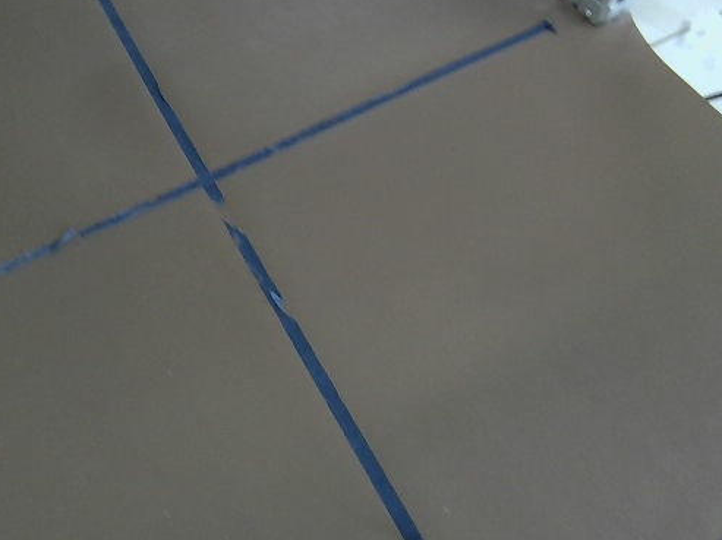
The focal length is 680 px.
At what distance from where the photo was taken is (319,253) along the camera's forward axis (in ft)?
1.628

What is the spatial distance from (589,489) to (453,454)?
0.277 ft

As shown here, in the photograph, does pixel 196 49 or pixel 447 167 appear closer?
pixel 447 167

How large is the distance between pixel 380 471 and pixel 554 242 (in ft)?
0.701

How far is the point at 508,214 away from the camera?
1.700 ft

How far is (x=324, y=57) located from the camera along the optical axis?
59.4 centimetres

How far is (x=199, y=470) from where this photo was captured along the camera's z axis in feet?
1.372

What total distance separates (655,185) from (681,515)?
24.7 cm

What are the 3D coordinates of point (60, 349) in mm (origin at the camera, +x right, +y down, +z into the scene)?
(-204, 54, 454)

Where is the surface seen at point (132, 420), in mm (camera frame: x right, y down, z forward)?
(-147, 97, 432)

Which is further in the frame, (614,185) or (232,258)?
(614,185)

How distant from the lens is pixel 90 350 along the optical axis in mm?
454

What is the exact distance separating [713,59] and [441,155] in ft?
1.338

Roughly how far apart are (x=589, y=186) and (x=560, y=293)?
0.100 metres

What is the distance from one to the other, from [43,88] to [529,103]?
0.414 metres

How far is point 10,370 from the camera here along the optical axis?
44.5cm

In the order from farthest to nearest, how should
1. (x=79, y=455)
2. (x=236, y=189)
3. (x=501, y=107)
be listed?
(x=501, y=107)
(x=236, y=189)
(x=79, y=455)

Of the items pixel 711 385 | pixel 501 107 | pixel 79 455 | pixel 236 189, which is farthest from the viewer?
pixel 501 107

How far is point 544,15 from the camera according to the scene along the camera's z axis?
2.043 ft

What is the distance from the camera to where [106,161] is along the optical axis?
532 millimetres

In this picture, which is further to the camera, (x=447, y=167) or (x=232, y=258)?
(x=447, y=167)

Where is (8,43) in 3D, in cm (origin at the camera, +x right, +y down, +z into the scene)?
(-31.7, -20.4, 59.5)

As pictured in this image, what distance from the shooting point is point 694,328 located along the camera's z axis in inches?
18.76
